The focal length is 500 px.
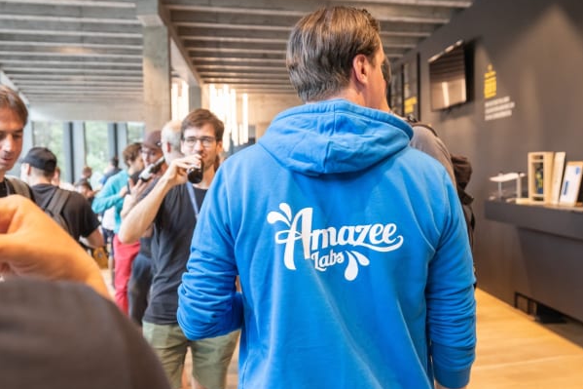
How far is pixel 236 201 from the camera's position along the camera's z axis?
1.20m

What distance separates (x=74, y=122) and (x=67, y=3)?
37.3 ft

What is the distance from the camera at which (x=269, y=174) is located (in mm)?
1205

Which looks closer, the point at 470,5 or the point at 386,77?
the point at 386,77

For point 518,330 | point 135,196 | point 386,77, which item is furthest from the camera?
point 518,330

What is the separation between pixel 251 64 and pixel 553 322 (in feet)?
26.4

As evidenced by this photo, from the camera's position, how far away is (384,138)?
119cm

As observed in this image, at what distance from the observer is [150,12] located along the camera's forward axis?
6.49 m

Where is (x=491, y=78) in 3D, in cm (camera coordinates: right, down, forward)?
(236, -140, 649)

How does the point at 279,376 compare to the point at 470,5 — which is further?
the point at 470,5

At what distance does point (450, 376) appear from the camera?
53.8 inches

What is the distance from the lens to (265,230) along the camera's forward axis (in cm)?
118

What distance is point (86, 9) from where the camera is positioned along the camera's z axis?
7262mm

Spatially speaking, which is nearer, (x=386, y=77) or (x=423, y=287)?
(x=423, y=287)

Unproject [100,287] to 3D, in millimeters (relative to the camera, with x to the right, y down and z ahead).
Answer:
(-248, 121, 622)

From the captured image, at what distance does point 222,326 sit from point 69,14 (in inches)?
295

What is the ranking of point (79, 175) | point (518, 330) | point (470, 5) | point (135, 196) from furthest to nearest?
point (79, 175) > point (470, 5) > point (518, 330) > point (135, 196)

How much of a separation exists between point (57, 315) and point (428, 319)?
1082mm

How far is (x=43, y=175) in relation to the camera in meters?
2.95

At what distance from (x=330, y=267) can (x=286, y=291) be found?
0.11 metres

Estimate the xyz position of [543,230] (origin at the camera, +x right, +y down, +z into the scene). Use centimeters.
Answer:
(228, 33, 503)

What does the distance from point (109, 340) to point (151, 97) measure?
707 cm

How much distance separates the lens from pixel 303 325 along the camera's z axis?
1.17 meters
